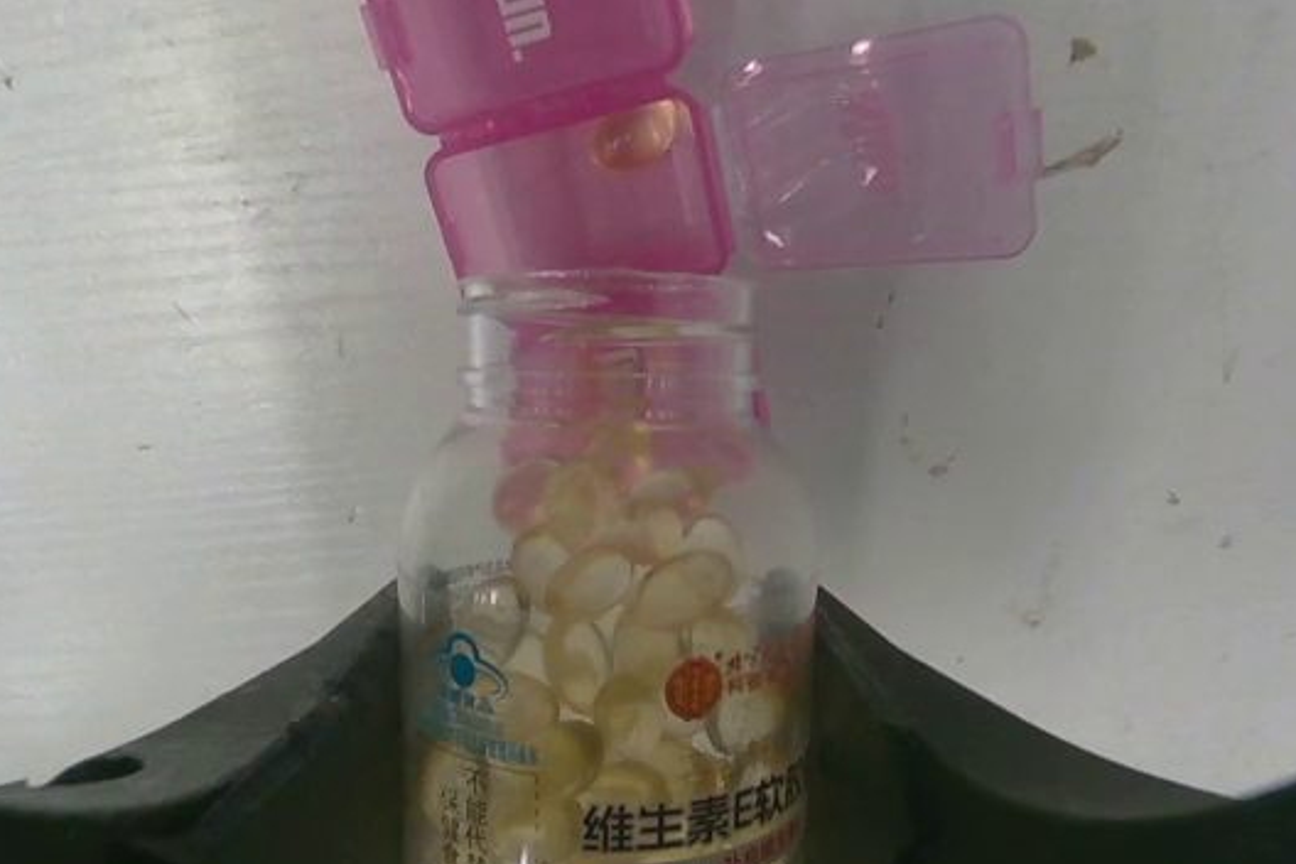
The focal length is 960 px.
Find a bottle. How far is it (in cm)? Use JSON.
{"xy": [609, 558], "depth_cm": 9.7}
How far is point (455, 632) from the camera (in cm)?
10.0
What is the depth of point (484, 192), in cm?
13.0
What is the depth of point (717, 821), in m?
0.099
